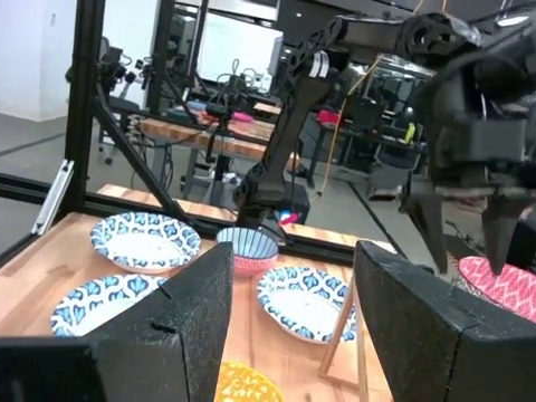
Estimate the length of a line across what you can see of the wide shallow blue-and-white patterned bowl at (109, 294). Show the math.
Actual span ~ 14.0 cm
Opposite edges: (51, 329), (141, 274)
Span in the image = sqrt((141 - 51)**2 + (329 - 274)**2) = 105 px
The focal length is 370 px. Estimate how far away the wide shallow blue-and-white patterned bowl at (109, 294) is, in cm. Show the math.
Distance from the camera = focal length * actual span / span in the image = 370 * 14.0 / 105 = 49.3 cm
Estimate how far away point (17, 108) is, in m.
3.789
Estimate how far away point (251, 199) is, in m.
0.733
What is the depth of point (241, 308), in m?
0.586
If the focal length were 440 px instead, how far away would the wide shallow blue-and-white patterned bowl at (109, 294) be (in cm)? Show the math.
Distance from the camera = focal length * actual span / span in the image = 440 * 14.0 / 105 = 58.7 cm
